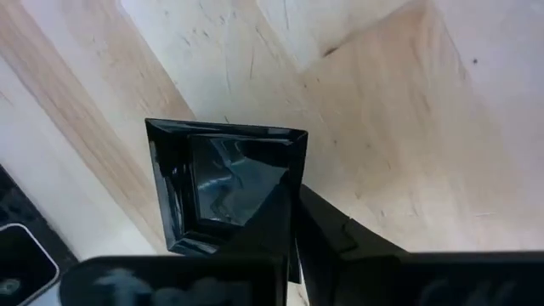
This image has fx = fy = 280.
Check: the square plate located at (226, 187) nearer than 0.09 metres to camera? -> no
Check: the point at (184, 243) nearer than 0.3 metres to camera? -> yes
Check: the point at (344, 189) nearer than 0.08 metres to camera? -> no
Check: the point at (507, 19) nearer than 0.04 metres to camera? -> no
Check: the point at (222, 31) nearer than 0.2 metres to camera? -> yes
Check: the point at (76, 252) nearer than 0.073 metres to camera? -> no
